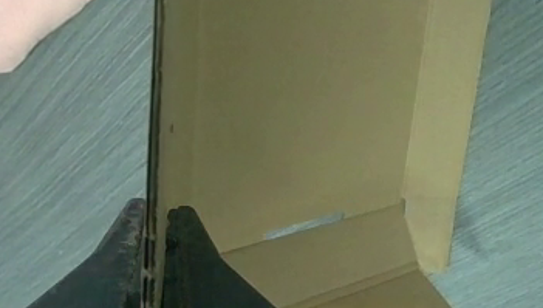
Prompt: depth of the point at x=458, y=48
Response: 0.340m.

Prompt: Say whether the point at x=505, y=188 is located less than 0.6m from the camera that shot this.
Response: Yes.

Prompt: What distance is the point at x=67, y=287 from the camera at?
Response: 0.090m.

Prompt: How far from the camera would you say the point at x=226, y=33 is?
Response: 0.260m.

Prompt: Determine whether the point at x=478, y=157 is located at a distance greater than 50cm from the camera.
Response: No.

